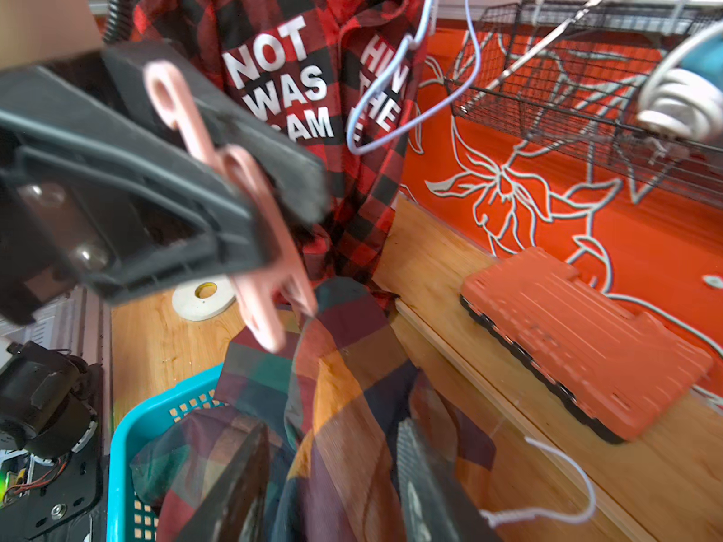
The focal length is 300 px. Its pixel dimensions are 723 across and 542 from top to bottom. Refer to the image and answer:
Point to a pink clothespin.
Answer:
(279, 235)

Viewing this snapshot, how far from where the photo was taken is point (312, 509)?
0.178m

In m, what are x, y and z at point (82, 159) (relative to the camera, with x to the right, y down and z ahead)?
(-0.069, -0.026, 0.068)

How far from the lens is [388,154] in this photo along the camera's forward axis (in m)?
0.487

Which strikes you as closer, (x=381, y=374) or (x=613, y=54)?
(x=381, y=374)

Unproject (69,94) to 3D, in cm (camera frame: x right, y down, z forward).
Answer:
(-7.5, -4.2, 7.1)

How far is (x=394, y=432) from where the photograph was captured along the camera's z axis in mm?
220

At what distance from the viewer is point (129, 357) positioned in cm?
46.8

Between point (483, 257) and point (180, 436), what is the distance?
607mm

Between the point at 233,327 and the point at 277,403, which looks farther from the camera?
the point at 233,327

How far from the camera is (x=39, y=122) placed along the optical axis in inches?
2.49

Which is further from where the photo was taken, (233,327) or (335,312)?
(233,327)

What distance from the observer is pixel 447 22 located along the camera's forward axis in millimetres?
601

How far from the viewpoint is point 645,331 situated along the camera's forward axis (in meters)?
0.469

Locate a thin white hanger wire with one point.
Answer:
(580, 518)

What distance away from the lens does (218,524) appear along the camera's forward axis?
5.6 cm

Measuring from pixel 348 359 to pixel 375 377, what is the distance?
0.026m

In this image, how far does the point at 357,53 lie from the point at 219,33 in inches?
6.60

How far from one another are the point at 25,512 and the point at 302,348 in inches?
15.34
